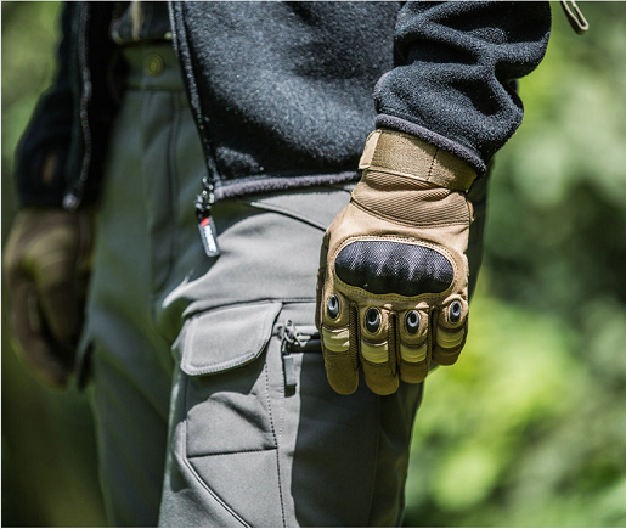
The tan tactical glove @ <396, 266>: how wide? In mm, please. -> About 104 mm.
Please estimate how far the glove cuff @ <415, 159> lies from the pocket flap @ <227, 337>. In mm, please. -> About 198 mm.
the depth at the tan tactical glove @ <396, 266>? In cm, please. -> About 73.8 cm.
